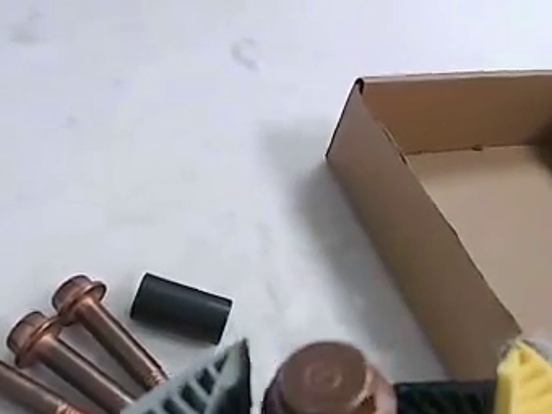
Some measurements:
In this image, the depth of the spot at [56, 190] is roughly 14.3 inches.
The picture puts the spot at [268, 73] at a depth of 18.3 inches.
Of the spot at [69, 319] and the spot at [8, 38], nearest the camera position is the spot at [69, 319].
In this image, the depth of the spot at [46, 116] is roughly 15.7 inches.
In this image, the spot at [513, 46] is behind the spot at [143, 271] by roughly 9.2 inches.
The segment joining the spot at [268, 73] and the spot at [56, 190] has a length of 6.4 inches.
